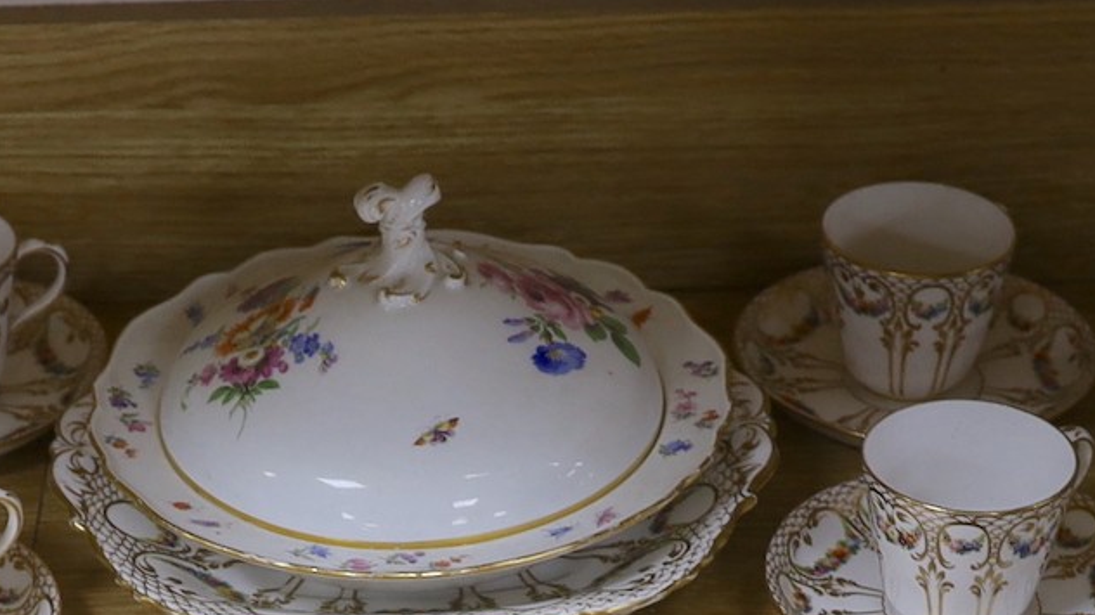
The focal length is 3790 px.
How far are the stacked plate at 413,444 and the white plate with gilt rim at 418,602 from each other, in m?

0.055 meters

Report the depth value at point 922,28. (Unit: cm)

132.3 centimeters

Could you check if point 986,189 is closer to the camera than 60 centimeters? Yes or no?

no

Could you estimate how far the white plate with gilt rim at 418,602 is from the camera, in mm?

1213 millimeters

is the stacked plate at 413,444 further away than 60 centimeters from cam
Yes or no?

yes

